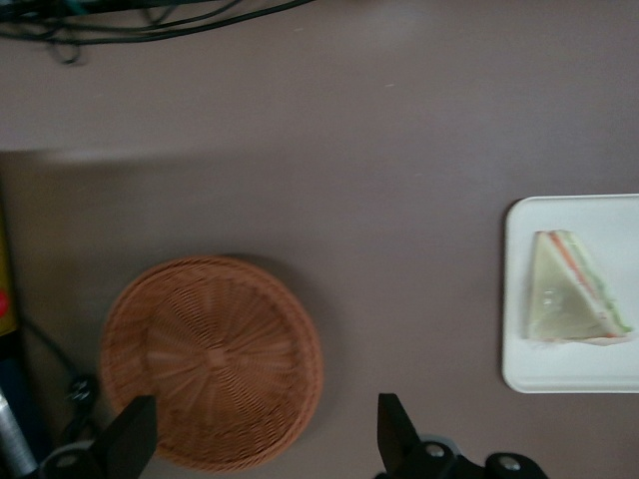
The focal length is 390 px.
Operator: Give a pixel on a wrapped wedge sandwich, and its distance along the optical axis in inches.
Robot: 573,288, 20 in
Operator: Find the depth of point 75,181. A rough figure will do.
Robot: ~21 in
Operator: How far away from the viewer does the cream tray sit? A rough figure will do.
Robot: ~21 in
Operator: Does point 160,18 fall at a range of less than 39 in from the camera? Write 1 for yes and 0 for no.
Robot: 1
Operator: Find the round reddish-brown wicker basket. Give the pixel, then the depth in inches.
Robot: 210,359, 21 in
